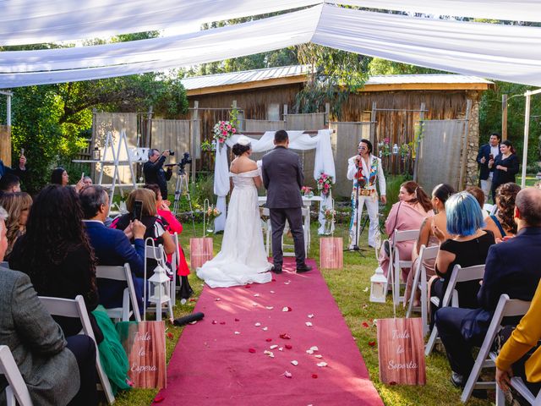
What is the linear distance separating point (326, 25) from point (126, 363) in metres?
4.05

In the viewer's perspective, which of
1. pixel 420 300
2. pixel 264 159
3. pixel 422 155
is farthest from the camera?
pixel 422 155

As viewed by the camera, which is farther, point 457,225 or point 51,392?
point 457,225

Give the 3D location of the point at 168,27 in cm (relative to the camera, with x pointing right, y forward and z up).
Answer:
(-98, 512, 170)

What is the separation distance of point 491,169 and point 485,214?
254 inches

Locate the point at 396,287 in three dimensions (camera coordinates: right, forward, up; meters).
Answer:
(1.35, 5.64, -0.90)

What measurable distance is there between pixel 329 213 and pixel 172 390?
250 inches

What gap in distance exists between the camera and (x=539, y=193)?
318 centimetres

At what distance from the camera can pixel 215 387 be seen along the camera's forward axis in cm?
389

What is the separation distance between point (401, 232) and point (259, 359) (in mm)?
2095

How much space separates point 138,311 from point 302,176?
381 centimetres

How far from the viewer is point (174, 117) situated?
56.6ft

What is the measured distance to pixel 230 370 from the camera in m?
4.21

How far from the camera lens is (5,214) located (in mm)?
2670

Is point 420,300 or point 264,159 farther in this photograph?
point 264,159

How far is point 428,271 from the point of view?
205 inches

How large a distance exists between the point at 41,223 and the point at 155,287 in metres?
1.87

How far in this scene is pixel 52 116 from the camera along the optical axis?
13891mm

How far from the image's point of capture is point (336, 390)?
3.84 m

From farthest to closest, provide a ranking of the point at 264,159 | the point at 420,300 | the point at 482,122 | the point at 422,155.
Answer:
the point at 482,122 → the point at 422,155 → the point at 264,159 → the point at 420,300

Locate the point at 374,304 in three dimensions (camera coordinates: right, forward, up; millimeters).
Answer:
(1171, 5988, -1152)

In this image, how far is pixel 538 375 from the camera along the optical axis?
2.58 metres

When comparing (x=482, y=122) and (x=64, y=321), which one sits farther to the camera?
(x=482, y=122)
